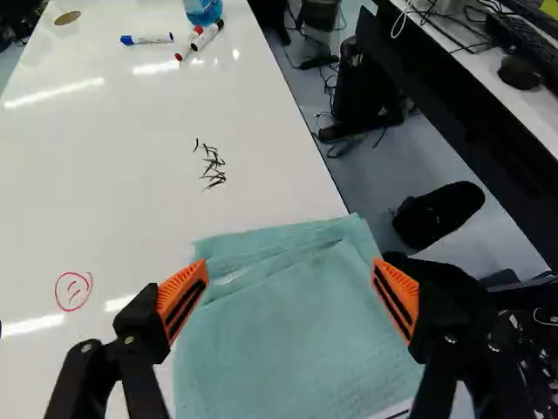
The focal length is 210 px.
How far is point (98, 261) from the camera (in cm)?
26.4
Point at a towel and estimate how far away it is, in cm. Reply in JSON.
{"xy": [292, 327], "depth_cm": 21.7}
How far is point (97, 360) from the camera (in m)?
0.098
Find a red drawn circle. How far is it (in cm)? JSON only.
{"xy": [74, 291], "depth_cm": 24.9}
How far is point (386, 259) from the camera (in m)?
0.952
